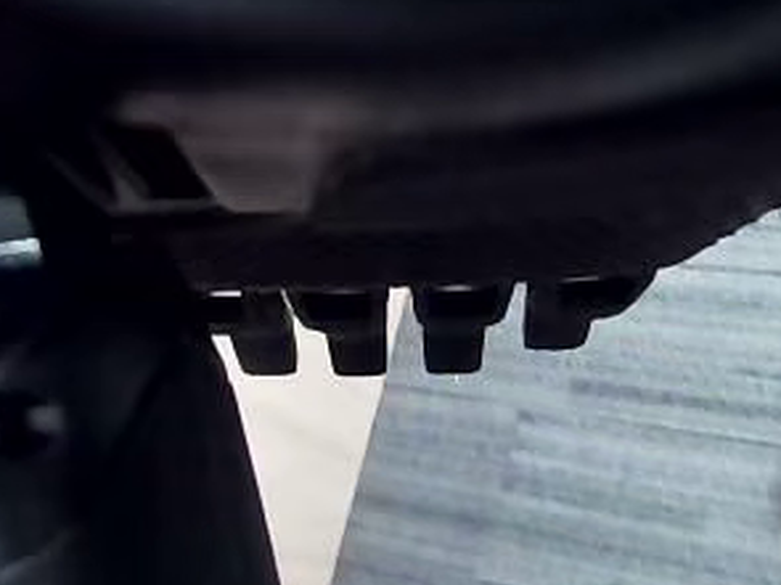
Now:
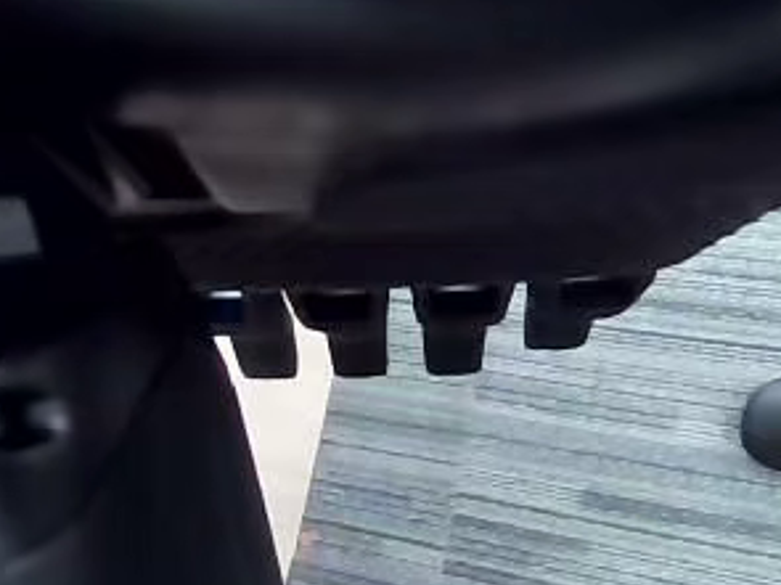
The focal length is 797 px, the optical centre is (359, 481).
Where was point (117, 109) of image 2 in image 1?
on the gripper
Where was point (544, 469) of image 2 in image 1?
[568, 562]
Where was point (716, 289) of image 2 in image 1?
[748, 388]
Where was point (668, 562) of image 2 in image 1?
out of view
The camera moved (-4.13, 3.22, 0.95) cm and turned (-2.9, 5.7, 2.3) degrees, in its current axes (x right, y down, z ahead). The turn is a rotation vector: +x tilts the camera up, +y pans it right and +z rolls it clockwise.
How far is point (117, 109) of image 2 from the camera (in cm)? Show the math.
Match in image 1: it moves with the camera, so can't triangulate
Depth ≈ 5.0 cm
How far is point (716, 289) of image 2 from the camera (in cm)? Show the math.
Match in image 1: (748, 388)
Lens distortion: small
With the camera's turn undone = (748, 388) rotated by (2.9, -5.7, -2.3) degrees = (652, 338)
Parallax in x = 652 - 716 = -64 px
Pixels from centre = 652 - 359 = 293 px
Depth = (focal length · move right - pixels from centre · move ahead) / parallax = (797 · (-4.13) - 293 · 0.95) / (-64) = (-3291.61 - 278.35) / (-64) = -3569.96 / (-64) = 55.8 cm
